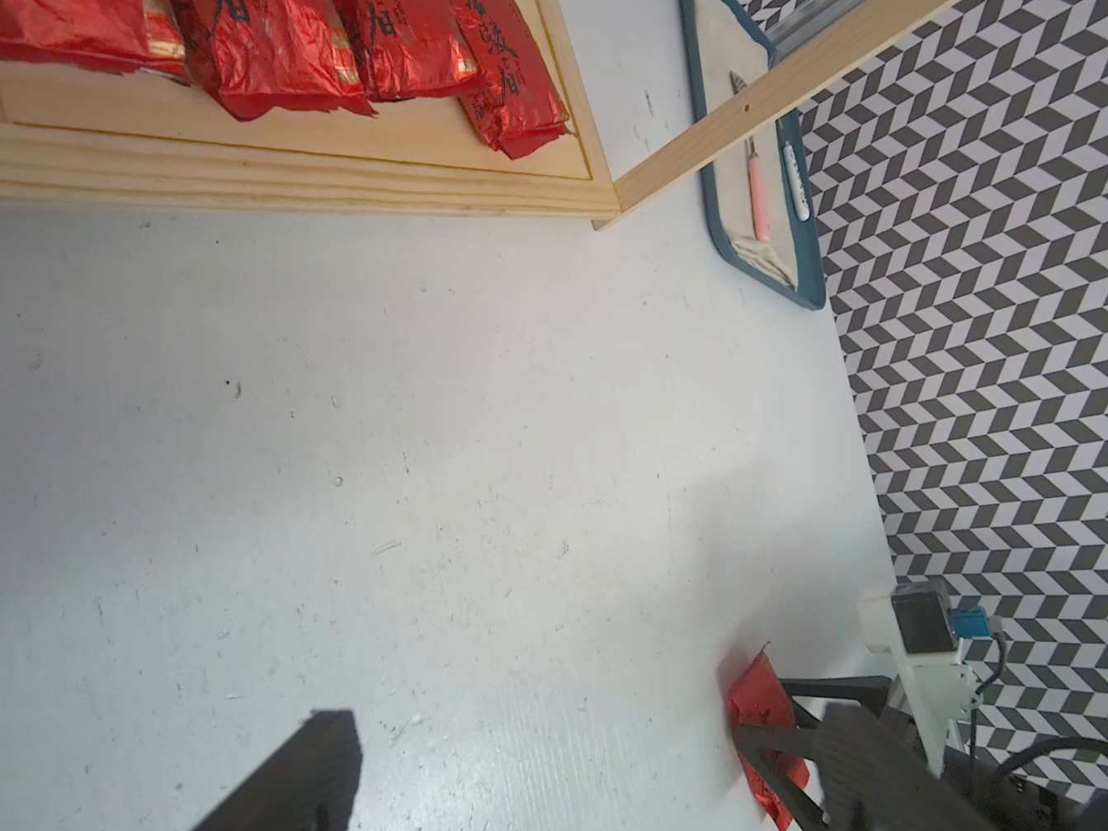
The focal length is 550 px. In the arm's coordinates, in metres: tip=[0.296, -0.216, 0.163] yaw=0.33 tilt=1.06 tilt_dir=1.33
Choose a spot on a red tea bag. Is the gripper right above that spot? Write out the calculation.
Red tea bag: at (270, 57)
Where the gripper would land: (269, 674)
Error right in the picture ~ -0.048 m
Error up in the picture ~ 0.189 m
Picture right, in the arm's axes = (cos(yaw), sin(yaw)) = (cos(0.33), sin(0.33)) = (0.946, 0.324)
Picture up, in the arm's axes = (-sin(yaw), cos(yaw)) = (-0.324, 0.946)
Move = error right * picture right + error up * picture up = -0.048 * (0.946, 0.324) + 0.189 * (-0.324, 0.946) = (-0.107, 0.163) m
New position = tip + move = (0.296, -0.216) + (-0.107, 0.163) = (0.189, -0.053) m
Length of the move = sqrt((-0.107)**2 + 0.163**2) = 0.195 m
Lined up (within 0.02 m)? 0.195 >= 0.02, so no
